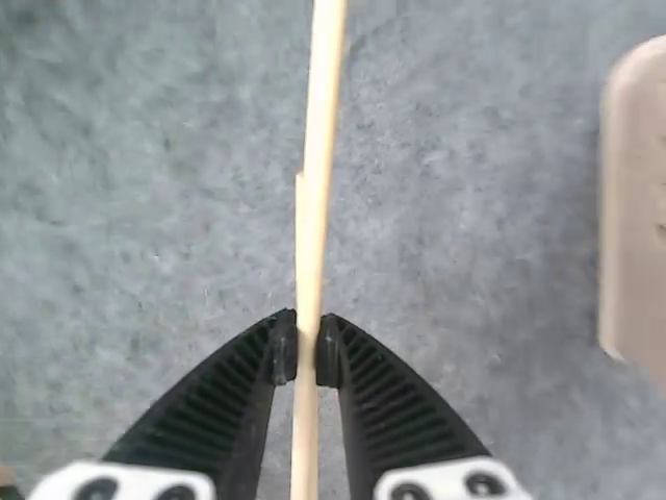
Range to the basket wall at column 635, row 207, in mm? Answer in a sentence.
Looking through the camera, the basket wall at column 635, row 207 is about 157 millimetres away.
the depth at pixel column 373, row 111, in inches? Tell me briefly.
Pixel column 373, row 111 is at a depth of 6.9 inches.
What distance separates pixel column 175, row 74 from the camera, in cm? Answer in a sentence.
The z-distance from the camera to pixel column 175, row 74 is 16.7 centimetres.
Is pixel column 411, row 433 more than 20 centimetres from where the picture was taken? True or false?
false
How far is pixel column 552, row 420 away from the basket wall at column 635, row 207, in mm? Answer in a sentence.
Taking depth into account, pixel column 552, row 420 and the basket wall at column 635, row 207 are 141 millimetres apart.
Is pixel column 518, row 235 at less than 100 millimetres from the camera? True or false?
false
